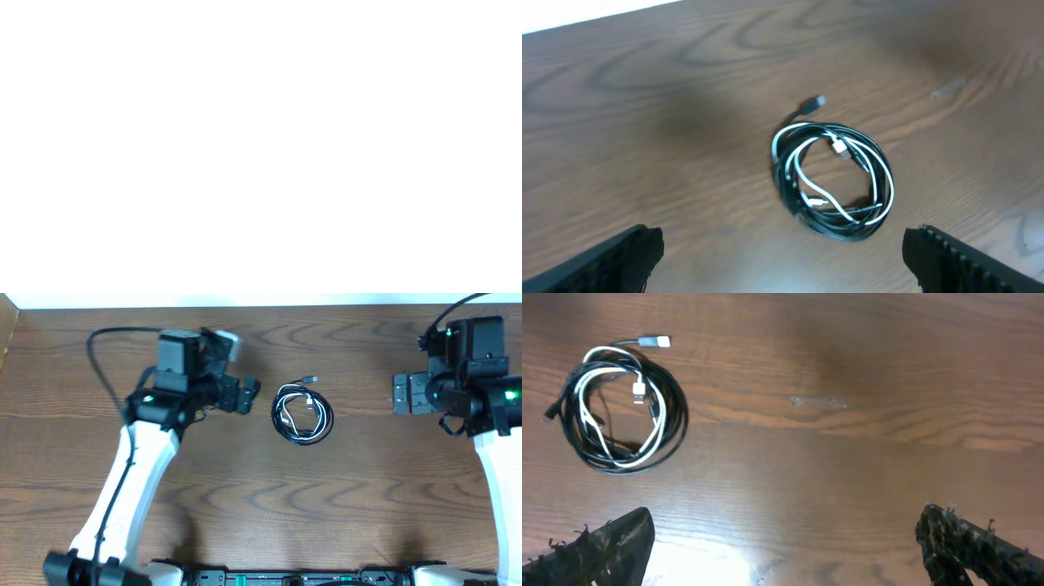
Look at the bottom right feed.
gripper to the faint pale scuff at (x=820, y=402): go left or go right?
Right!
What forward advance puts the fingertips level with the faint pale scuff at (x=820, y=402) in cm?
The faint pale scuff at (x=820, y=402): 30.5cm.
